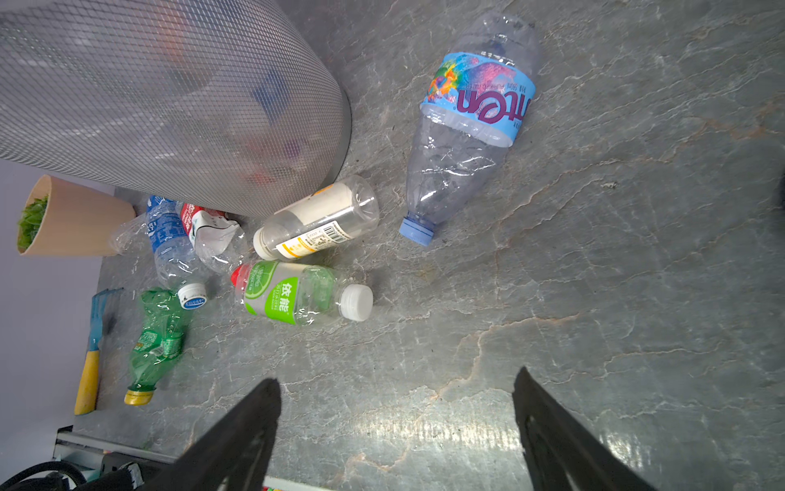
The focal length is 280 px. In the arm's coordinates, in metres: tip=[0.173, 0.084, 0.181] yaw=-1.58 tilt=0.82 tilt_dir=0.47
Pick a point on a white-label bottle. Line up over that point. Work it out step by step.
White-label bottle: pixel (318, 223)
Where the gripper would land: (478, 341)
Gap right in the image ≈ -0.143 m
Gap up in the image ≈ 0.105 m
Image right, in the arm's axes = (cos(yaw), sin(yaw)) = (cos(-1.58), sin(-1.58)) = (-0.009, -1.000)
Image up, in the arm's axes = (-sin(yaw), cos(yaw)) = (1.000, -0.009)
Move = gap right × image right + gap up × image up = -0.143 × (-0.009, -1.000) + 0.105 × (1.000, -0.009) = (0.106, 0.142) m
Target = tip + move = (0.173, 0.084) + (0.106, 0.142) = (0.279, 0.226) m
Distance to move = √(0.106² + 0.142²) = 0.177 m
Already lined up (within 0.02 m)? 0.177 ≥ 0.02, so no
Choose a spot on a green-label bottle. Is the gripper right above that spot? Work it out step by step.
Green-label bottle: pixel (297, 293)
Where the gripper would land: (478, 341)
Gap right in the image ≈ -0.160 m
Gap up in the image ≈ 0.041 m
Image right, in the arm's axes = (cos(yaw), sin(yaw)) = (cos(-1.58), sin(-1.58)) = (-0.009, -1.000)
Image up, in the arm's axes = (-sin(yaw), cos(yaw)) = (1.000, -0.009)
Move = gap right × image right + gap up × image up = -0.160 × (-0.009, -1.000) + 0.041 × (1.000, -0.009) = (0.042, 0.160) m
Target = tip + move = (0.173, 0.084) + (0.042, 0.160) = (0.215, 0.244) m
Distance to move = √(0.042² + 0.160²) = 0.165 m
Lined up (within 0.02 m)? 0.165 ≥ 0.02, so no
